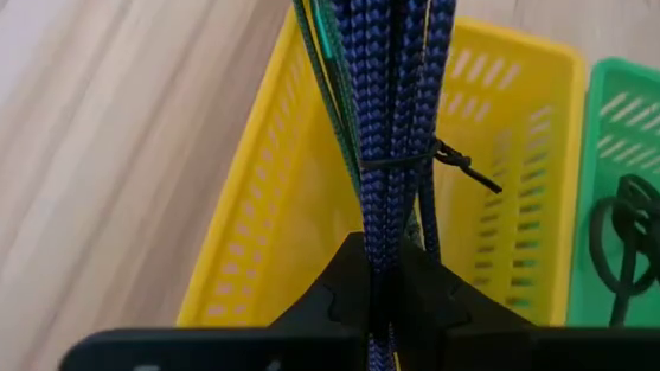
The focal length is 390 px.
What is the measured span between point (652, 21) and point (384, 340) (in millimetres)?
264

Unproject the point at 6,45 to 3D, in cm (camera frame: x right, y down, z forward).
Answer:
(-15.8, -6.8, 19.2)

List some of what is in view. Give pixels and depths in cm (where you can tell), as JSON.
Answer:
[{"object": "thin green cable", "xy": [326, 93]}, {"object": "yellow plastic basket", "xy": [519, 125], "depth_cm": 16.1}, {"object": "coiled black cable", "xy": [642, 237]}]

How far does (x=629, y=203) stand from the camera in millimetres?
143

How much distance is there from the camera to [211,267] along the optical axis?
0.115 metres

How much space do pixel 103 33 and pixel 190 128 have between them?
7.0cm

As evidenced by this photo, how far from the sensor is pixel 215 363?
36mm

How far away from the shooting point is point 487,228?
0.549 ft

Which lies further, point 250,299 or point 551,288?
point 250,299

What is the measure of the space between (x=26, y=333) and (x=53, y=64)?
0.407ft

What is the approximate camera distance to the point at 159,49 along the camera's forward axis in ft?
0.647

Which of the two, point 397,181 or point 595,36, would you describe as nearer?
point 397,181

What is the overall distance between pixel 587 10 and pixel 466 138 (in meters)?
0.126

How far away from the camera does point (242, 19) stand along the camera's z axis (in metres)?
0.205

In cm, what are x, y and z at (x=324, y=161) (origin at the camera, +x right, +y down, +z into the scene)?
(-0.3, -1.1, 18.1)

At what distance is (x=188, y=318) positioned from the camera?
11.1 cm

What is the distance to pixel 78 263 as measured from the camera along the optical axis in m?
0.167

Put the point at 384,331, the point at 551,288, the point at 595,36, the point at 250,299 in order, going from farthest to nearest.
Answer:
the point at 595,36 > the point at 250,299 > the point at 551,288 > the point at 384,331
